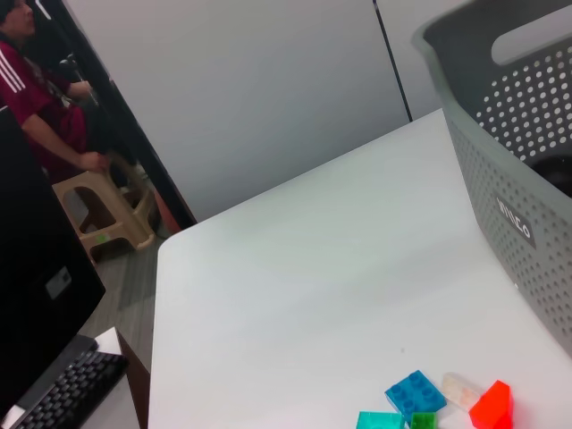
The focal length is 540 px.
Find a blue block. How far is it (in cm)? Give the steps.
Location: (414, 395)
Edges: (397, 410), (433, 386)
Span in pixels = √((433 − 397)² + (410 − 386)²) = 43 px
True span ≈ 3.1 cm
Depth = focal length × true span / span in pixels = 540 × 3.1 / 43 = 38.9 cm
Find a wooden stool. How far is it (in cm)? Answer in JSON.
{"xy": [131, 227], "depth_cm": 262.9}
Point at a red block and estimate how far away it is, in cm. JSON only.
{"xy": [492, 413], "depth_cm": 34.3}
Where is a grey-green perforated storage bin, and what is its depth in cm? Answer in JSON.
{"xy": [509, 111], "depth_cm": 49.9}
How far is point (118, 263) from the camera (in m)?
2.627
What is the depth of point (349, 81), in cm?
83.9
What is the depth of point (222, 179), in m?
0.893
